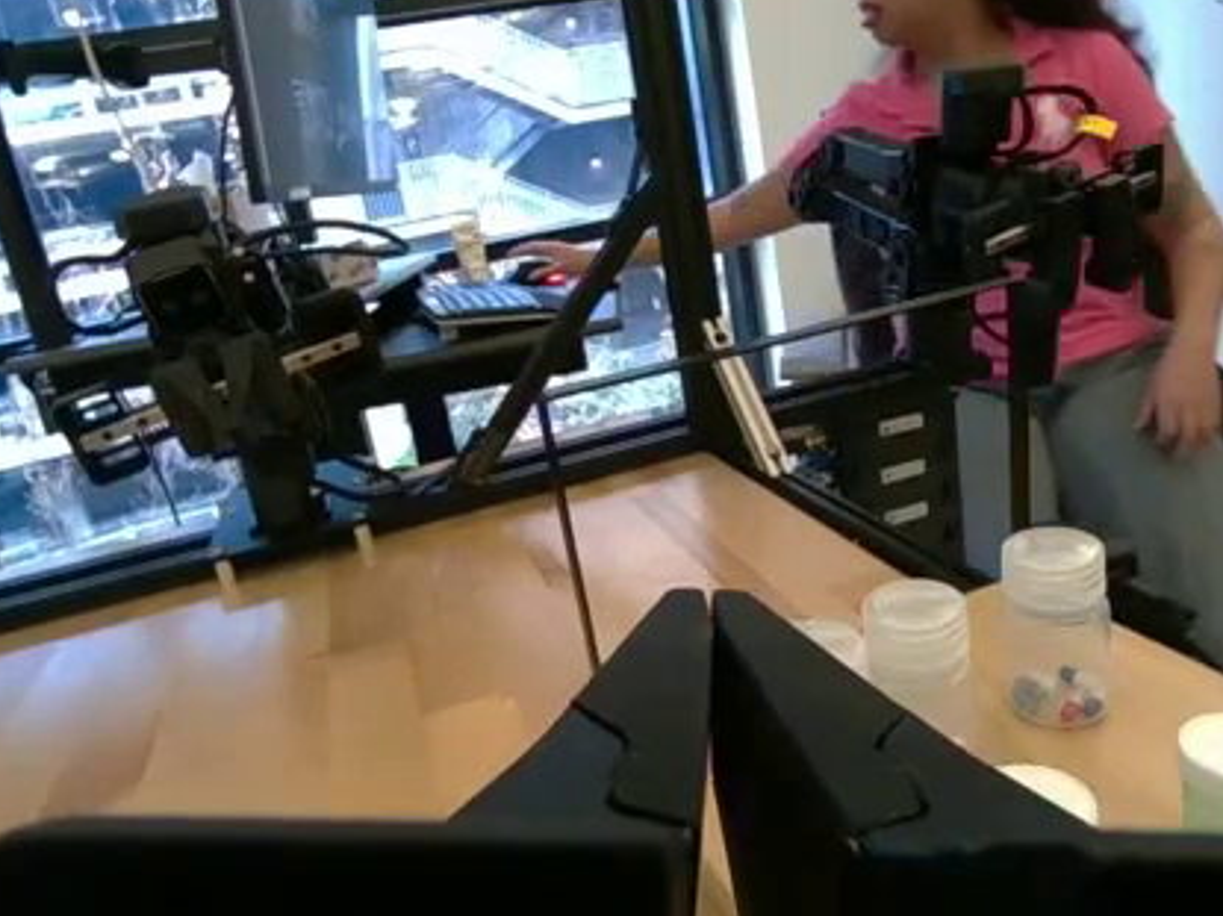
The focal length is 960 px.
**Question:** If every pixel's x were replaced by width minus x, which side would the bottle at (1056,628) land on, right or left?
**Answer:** Left.

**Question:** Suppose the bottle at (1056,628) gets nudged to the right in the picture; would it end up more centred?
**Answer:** No.

